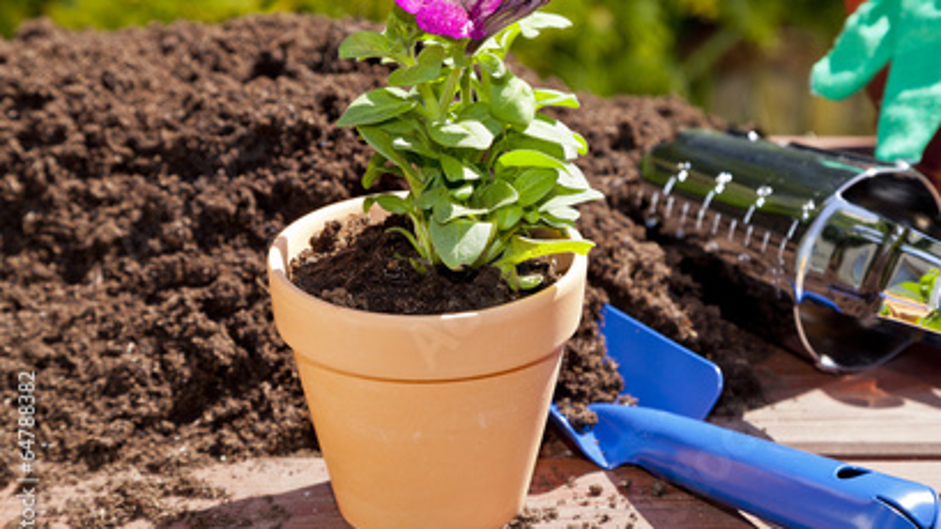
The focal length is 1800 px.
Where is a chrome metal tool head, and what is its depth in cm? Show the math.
Location: (799, 228)
Opposite edges: (656, 148), (916, 330)
Span in the image = sqrt((916 - 656)**2 + (330 - 148)**2) = 317 px
Real span ~ 14.8 cm
Depth = focal length * real span / span in the image = 1800 * 14.8 / 317 = 84.0 cm
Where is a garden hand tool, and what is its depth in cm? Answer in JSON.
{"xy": [748, 463], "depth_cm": 69.8}
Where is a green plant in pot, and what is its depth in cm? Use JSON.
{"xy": [458, 219], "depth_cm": 67.9}
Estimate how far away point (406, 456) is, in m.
0.69
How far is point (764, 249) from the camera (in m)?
0.83
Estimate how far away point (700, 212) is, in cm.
85.2
